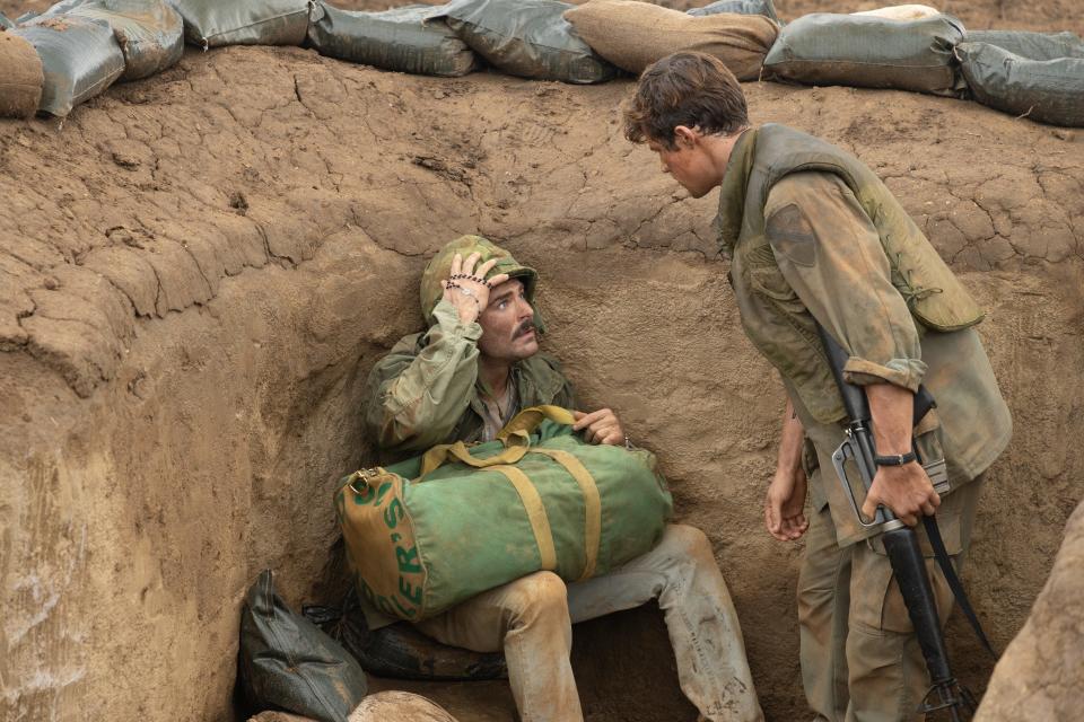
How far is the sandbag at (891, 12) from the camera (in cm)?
1062.5
